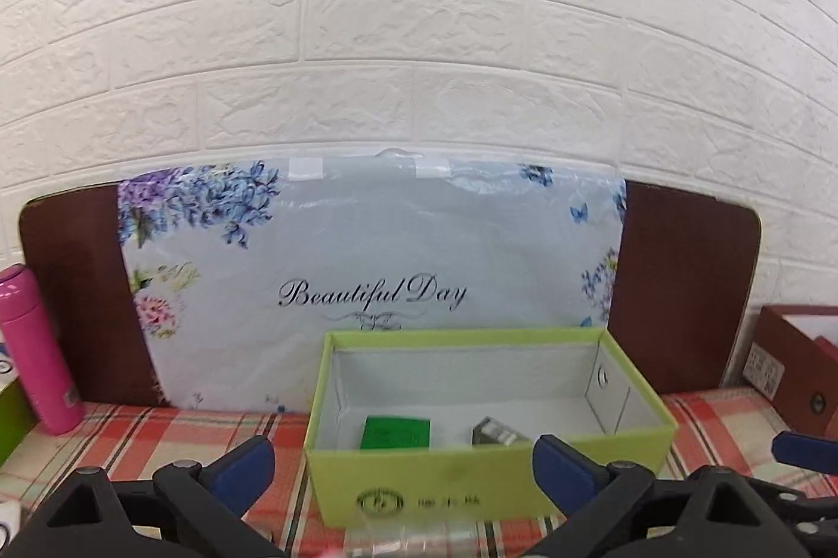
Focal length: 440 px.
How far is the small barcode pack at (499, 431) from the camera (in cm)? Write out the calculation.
Actual size ~ 4.2 cm
Opposite edges: (472, 431), (517, 431)
Apparent size = 517 - 472 = 45 px
Depth = focal length * actual size / apparent size = 440 * 4.2 / 45 = 41.1 cm
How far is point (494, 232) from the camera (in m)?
0.38
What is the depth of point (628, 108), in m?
0.35
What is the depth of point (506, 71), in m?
0.34
